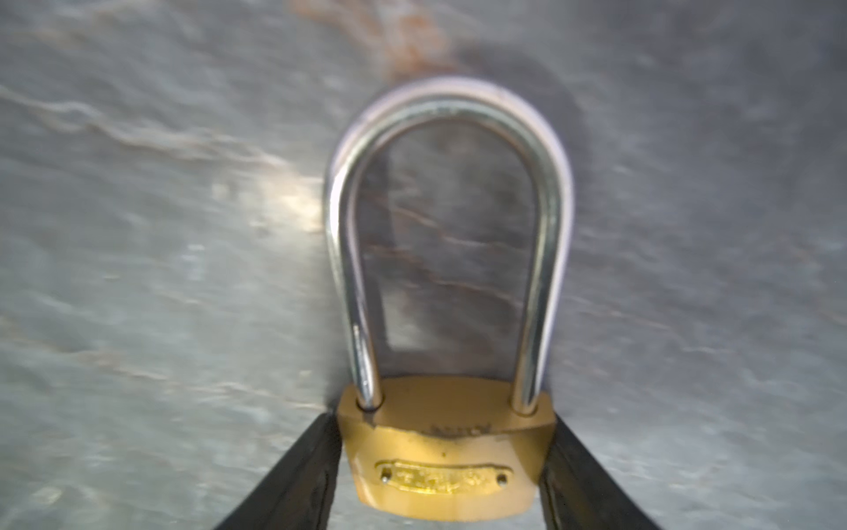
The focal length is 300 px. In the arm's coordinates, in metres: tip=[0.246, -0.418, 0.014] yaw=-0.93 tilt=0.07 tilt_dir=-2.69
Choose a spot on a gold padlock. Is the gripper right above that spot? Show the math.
Gold padlock: pixel (440, 449)
Where the gripper would land: (426, 433)
Error right in the picture ≈ 0.004 m
Error up in the picture ≈ 0.013 m (as if seen from straight overhead; perspective puts the point's pixel below the landing spot)
Picture right, in the arm's axes = (cos(yaw), sin(yaw)) = (cos(-0.93), sin(-0.93)) = (0.598, -0.802)
Picture up, in the arm's axes = (-sin(yaw), cos(yaw)) = (0.802, 0.598)
Move = error right × picture right + error up × picture up = 0.004 × (0.598, -0.802) + 0.013 × (0.802, 0.598) = (0.013, 0.005) m
Target = tip + move = (0.246, -0.418) + (0.013, 0.005) = (0.259, -0.413) m
Distance to move = √(0.013² + 0.005²) = 0.014 m
Lined up (within 0.02 m)? 0.014 < 0.02, so yes
